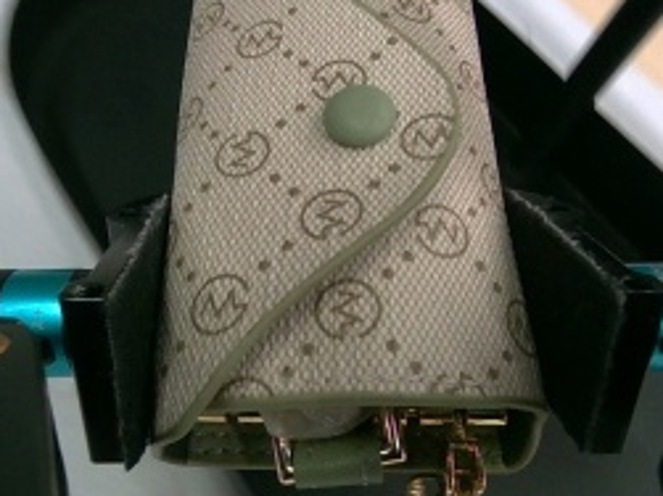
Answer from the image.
Prompt: What's the depth of the surface at (228, 257) in this frame? Give it in centimeters.
Response: 9.1

Prompt: Is the separation between the surface at (80, 299) and the camera under 5 cm? True or false?
Response: False

Prompt: what depth is the monogram key pouch at (334, 201) at
Give it in centimeters.
Response: 9.2

Prompt: how far away is the surface at (25, 51) from the camera in this shot
Give it in centimeters.
Response: 17.3

Prompt: Which one is closer to the lens, the surface at (217, 96) or the surface at (500, 22), in this image?
Response: surface at (217, 96)

